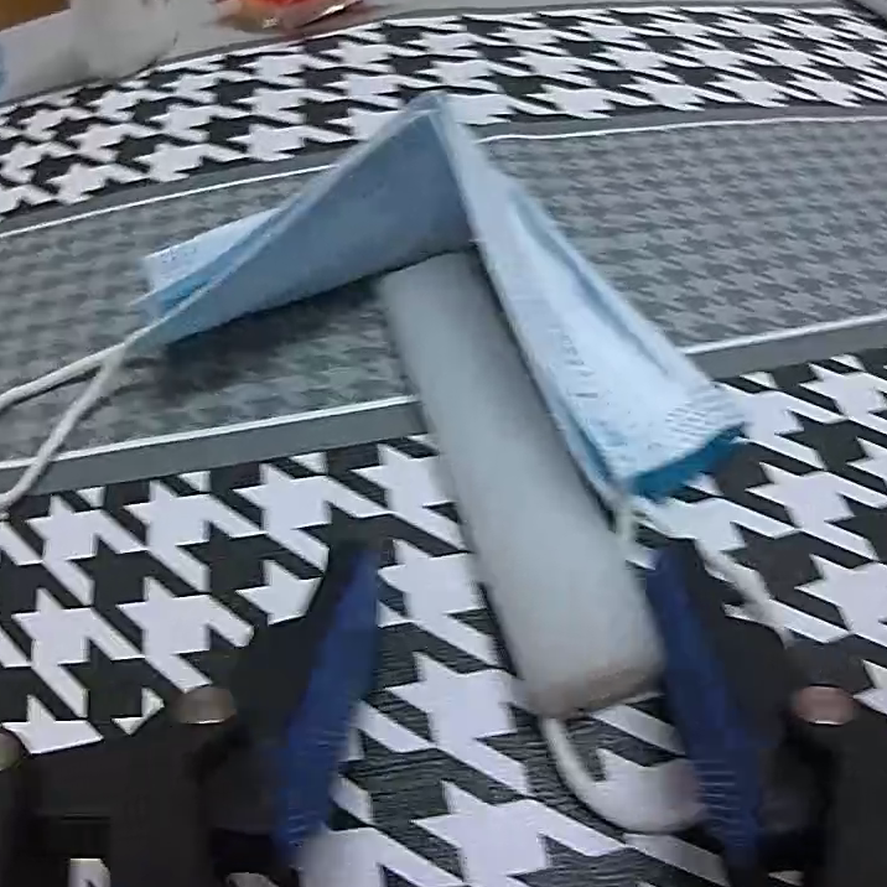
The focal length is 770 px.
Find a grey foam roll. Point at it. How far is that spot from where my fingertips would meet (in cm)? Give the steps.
Where the fingertips would meet: at (511, 560), depth ≈ 13.1 cm
Grey foam roll: at (565, 597), depth ≈ 11.7 cm
Forward = object depth - fingertip depth = 11.7 - 13.1 = -1.4 cm
Right of the fingertips ≈ 0.9 cm
Down from the fingertips ≈ 0.2 cm
Total distance = √(forward² + right² + down²) = √((-1.4)² + 0.9² + 0.2²) = 1.7 cm
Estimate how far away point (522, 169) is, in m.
0.218
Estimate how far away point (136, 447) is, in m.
0.144
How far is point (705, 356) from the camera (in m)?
0.162
